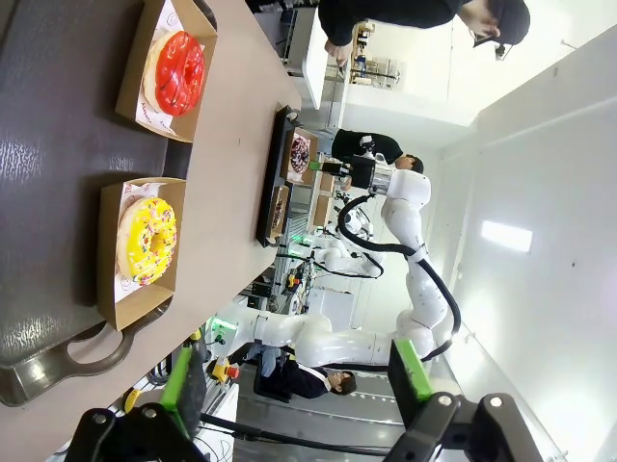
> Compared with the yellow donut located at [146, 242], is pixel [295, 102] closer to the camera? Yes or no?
no
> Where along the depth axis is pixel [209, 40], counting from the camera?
around 37.1 centimeters
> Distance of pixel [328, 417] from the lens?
around 383.4 centimeters
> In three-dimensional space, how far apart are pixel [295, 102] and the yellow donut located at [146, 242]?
around 84.7 centimeters
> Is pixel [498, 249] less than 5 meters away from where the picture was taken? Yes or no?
yes
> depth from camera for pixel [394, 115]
around 359.2 centimeters
